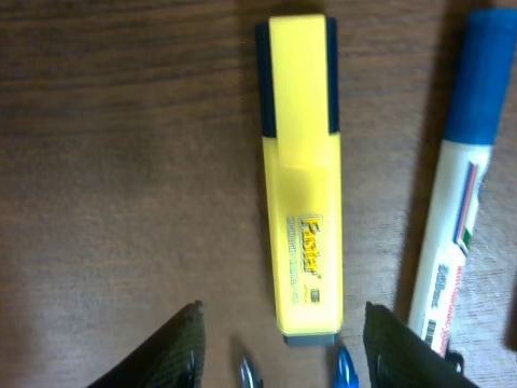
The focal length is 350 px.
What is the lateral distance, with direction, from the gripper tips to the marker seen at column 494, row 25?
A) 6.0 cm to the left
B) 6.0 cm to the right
B) 6.0 cm to the right

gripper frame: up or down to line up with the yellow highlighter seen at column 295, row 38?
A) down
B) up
B) up

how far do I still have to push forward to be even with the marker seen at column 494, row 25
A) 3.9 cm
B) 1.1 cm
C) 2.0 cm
A) 3.9 cm

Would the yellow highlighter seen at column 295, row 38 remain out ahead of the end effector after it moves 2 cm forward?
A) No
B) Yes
B) Yes

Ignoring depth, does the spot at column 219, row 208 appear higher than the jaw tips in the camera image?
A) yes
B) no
A) yes

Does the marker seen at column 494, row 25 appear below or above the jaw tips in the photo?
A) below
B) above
B) above

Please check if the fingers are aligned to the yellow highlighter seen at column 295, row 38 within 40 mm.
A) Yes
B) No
B) No

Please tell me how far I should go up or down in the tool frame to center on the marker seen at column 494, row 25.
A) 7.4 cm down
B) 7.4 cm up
B) 7.4 cm up

